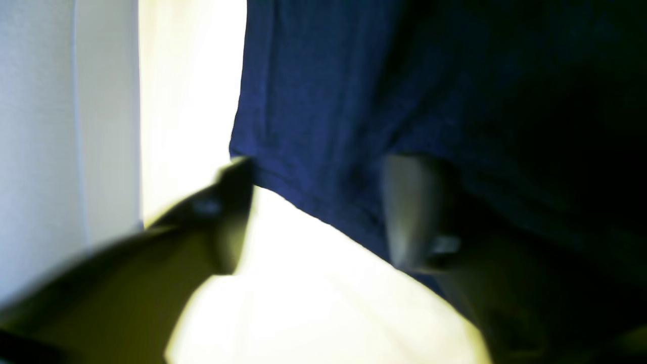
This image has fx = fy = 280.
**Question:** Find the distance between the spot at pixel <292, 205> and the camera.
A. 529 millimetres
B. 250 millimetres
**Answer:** B

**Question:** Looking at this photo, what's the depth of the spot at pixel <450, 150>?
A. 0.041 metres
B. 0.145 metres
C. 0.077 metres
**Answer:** B

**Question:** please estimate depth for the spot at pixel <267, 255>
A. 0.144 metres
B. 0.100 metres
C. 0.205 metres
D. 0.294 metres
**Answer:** D

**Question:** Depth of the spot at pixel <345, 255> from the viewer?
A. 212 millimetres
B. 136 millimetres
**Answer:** A

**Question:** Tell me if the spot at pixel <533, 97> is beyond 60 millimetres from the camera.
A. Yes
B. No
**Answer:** A

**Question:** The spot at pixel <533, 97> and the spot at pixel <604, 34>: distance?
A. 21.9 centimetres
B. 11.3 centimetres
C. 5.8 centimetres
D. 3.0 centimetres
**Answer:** D

